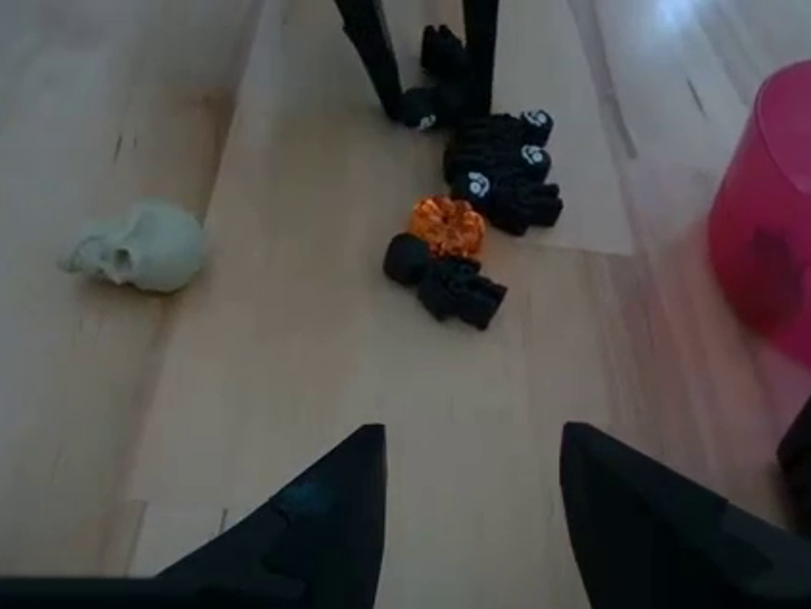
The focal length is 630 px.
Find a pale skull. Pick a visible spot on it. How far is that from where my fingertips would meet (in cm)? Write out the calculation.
Where the fingertips would meet: at (472, 449), depth ~ 10.9 cm
Pale skull: at (139, 250), depth ~ 15.1 cm
Forward = object depth - fingertip depth = 15.1 - 10.9 = 4.2 cm
Right of the fingertips ~ -7.7 cm
Down from the fingertips ~ -4.1 cm
Straight-line distance = sqrt(forward**2 + right**2 + down**2) = sqrt(4.2**2 + (-7.7)**2 + (-4.1)**2) = 9.7 cm
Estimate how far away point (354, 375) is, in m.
0.159
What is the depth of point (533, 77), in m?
0.258
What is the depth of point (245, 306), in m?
0.166
